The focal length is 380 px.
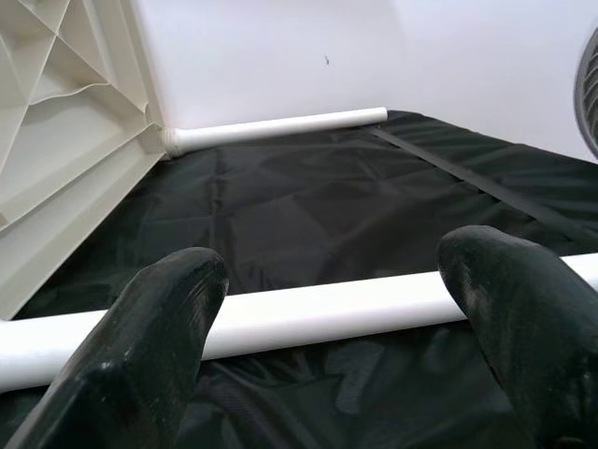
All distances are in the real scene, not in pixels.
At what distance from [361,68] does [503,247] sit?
64.4 centimetres

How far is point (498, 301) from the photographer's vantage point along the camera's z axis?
75mm

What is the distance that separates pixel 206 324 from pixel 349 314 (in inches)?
4.51

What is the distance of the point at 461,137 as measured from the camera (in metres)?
0.488

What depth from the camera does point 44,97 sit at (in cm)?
31.5

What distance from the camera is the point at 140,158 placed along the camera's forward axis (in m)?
0.535

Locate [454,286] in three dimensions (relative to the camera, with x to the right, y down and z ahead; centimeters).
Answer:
(4.1, 1.7, 9.5)

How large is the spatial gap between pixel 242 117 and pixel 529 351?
2.065ft

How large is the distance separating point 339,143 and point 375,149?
2.50 inches

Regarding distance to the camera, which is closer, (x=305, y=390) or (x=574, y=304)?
(x=574, y=304)

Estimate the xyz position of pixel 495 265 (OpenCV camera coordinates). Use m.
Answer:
(0.042, 0.009, 0.078)

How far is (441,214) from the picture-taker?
11.76 inches

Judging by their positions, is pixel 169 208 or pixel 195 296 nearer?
pixel 195 296

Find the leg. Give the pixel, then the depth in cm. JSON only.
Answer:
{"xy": [308, 318], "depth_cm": 19.2}

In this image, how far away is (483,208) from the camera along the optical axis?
11.48 inches

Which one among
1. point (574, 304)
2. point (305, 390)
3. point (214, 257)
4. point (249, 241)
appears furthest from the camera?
point (249, 241)

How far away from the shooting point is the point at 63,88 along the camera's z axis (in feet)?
1.141

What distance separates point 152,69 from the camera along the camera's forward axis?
59.0 cm
